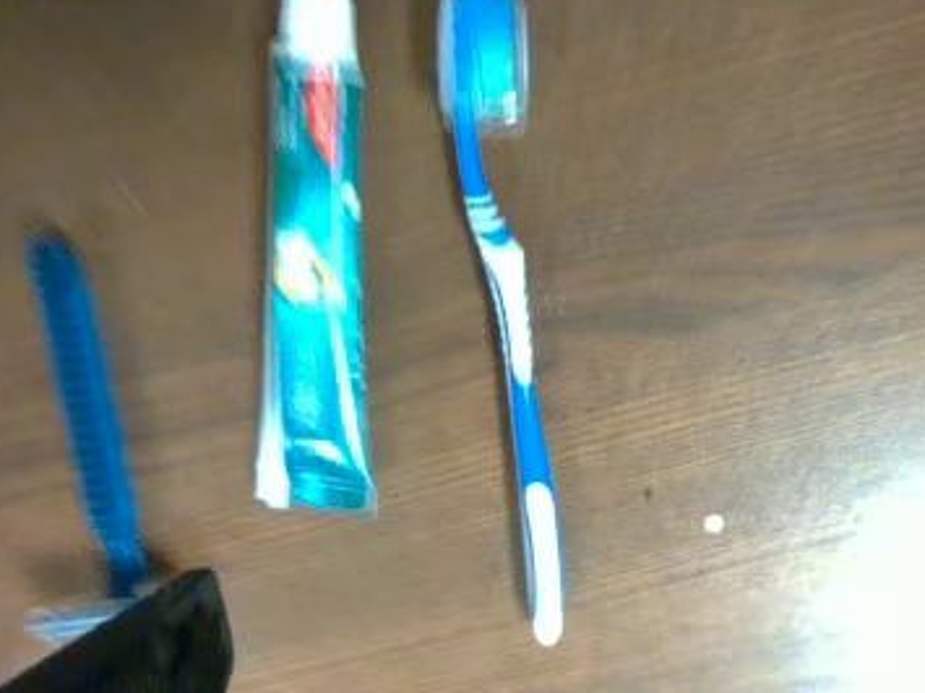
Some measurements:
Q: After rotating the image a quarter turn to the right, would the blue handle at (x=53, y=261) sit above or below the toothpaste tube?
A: above
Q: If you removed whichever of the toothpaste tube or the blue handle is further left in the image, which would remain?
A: the toothpaste tube
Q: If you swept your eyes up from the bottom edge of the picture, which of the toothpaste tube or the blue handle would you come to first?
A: the toothpaste tube
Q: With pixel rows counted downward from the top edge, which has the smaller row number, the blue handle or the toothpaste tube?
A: the blue handle
